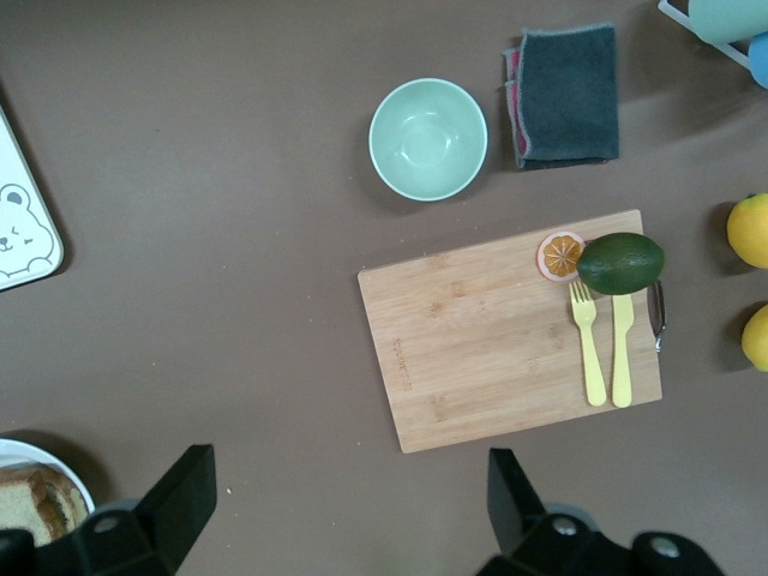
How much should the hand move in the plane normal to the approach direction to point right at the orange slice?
right by 21.0 centimetres; up by 5.7 centimetres
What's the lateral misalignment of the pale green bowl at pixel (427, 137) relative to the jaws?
right by 5.9 centimetres
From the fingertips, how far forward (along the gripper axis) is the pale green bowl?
about 36.9 centimetres
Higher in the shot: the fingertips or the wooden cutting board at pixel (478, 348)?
the wooden cutting board at pixel (478, 348)
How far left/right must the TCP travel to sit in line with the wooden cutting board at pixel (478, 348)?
right by 12.3 centimetres
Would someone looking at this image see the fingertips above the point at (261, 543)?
yes
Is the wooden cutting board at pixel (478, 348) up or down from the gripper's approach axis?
down
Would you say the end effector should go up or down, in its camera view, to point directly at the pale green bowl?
up
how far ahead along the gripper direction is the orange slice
about 37.1 centimetres
